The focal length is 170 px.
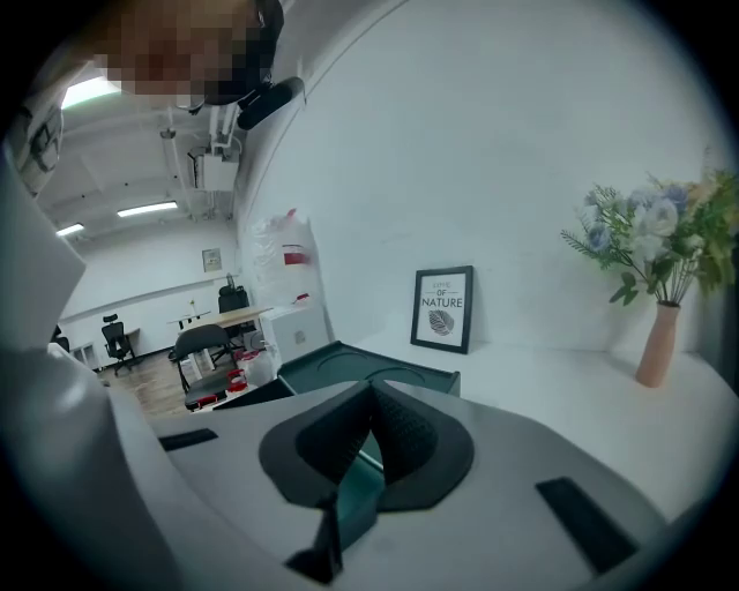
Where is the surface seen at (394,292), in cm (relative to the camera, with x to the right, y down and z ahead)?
(8.1, -0.5, 56.2)

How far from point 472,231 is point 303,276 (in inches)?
30.98

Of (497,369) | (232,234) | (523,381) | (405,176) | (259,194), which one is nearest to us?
(523,381)

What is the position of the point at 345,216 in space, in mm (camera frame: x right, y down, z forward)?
(-95, -313, 663)

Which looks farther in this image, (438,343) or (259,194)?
(259,194)

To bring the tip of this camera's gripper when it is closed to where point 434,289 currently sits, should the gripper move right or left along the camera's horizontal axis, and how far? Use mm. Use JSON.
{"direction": "right", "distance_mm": 175}

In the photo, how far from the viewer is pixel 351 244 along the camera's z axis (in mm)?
668

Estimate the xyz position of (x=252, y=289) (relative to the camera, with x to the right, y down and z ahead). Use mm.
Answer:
(-2217, -92, 2942)

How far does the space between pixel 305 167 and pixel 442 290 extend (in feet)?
3.241

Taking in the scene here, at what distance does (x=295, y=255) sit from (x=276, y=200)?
0.803 metres

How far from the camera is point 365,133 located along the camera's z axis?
0.501 m

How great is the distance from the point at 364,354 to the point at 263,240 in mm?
781

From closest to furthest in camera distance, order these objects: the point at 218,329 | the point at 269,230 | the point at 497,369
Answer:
the point at 497,369 → the point at 269,230 → the point at 218,329

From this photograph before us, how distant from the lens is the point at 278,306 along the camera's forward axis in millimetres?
849

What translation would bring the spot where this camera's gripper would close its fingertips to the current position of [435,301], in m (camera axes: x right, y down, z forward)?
(0.176, -0.033, 0.319)

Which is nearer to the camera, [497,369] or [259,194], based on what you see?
[497,369]

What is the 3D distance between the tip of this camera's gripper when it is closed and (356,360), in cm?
18.5

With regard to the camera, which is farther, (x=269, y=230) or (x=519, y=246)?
(x=269, y=230)

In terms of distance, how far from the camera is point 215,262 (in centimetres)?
353.7

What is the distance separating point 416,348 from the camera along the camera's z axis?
0.436 metres

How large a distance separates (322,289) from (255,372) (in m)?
0.920

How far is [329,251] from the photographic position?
2.591 ft

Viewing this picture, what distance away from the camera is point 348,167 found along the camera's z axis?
1.970ft

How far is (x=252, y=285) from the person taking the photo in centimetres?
286.7

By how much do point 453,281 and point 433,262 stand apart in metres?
0.077

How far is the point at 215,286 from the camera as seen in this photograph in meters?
3.556

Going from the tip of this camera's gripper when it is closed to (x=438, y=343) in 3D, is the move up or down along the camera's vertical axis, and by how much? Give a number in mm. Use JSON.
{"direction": "down", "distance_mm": 68}
